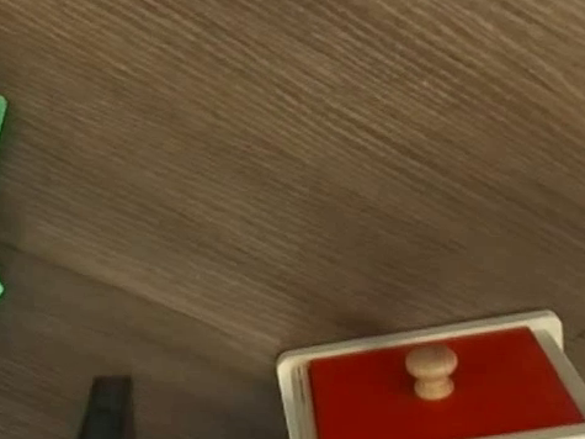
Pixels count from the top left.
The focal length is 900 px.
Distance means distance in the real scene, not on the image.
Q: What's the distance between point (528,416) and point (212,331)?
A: about 6.5 in
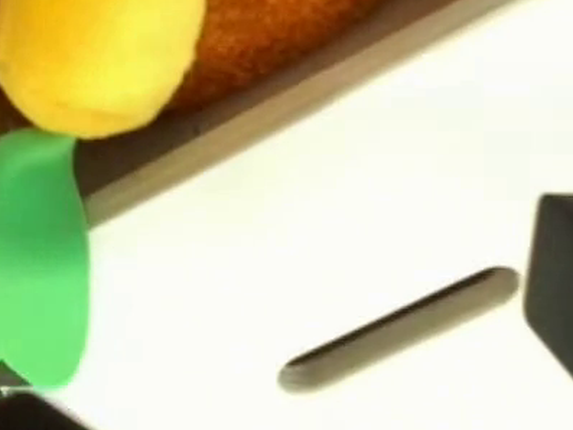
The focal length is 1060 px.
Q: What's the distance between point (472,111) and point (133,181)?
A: about 2.7 in
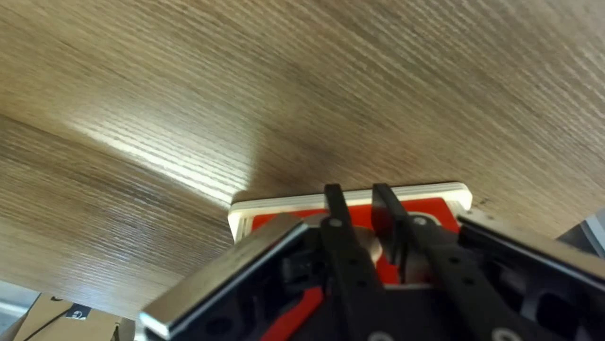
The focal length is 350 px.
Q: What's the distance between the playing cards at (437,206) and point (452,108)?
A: about 2.2 in
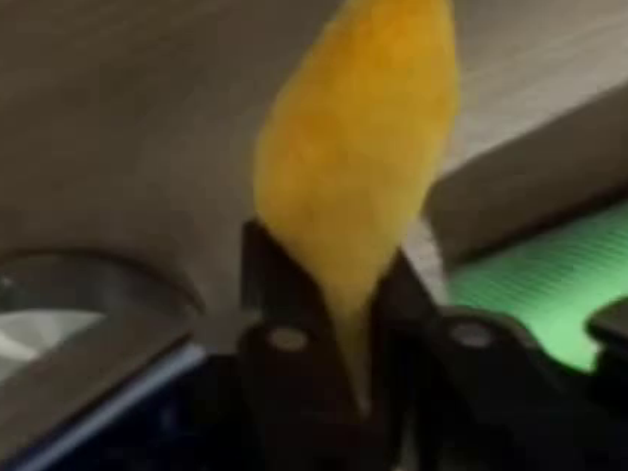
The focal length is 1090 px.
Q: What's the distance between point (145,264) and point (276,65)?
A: about 2.7 in
